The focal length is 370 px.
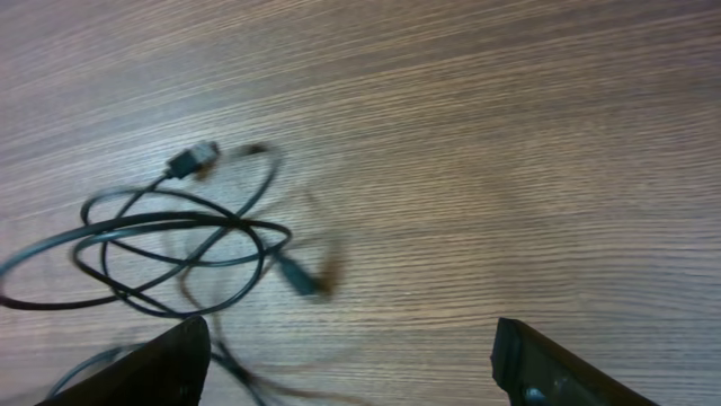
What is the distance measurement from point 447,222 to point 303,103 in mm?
117

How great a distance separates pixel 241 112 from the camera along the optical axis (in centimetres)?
24.6

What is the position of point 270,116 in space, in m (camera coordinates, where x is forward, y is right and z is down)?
(0.240, -0.057, -0.056)

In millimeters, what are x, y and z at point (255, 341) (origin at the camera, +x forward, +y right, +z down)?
(231, -65, 88)

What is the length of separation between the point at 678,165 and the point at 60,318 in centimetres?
41.0

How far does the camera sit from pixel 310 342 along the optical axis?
0.724 ft

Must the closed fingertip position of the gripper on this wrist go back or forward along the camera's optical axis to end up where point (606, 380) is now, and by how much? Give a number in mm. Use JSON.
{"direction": "back", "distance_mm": 32}

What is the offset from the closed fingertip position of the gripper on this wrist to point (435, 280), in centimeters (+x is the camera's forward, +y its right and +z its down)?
(10.9, 4.4, 0.9)

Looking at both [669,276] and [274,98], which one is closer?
[669,276]

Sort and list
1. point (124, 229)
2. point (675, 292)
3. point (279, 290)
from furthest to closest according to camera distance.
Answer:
point (124, 229) > point (279, 290) > point (675, 292)

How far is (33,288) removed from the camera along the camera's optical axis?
0.28 metres

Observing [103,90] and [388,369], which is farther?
[103,90]

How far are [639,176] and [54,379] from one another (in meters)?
0.41

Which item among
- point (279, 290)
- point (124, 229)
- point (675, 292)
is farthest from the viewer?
point (124, 229)

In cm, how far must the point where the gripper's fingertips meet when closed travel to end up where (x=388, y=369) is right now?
12.9

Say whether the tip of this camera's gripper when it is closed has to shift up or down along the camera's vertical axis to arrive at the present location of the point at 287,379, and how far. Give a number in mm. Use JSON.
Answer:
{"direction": "down", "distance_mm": 74}

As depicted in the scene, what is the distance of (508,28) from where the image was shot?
20.4 cm

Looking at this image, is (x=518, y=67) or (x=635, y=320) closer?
(x=635, y=320)

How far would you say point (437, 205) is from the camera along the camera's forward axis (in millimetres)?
207

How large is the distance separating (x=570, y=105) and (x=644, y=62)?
0.131ft

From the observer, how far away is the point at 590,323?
18.2cm

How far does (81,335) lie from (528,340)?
0.32 meters

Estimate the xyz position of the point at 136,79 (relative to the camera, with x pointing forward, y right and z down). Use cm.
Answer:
(27.3, -16.6, -9.2)

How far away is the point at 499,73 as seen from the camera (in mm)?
204

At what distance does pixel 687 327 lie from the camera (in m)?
0.17

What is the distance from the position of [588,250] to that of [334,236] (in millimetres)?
137

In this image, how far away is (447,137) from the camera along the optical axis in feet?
0.68
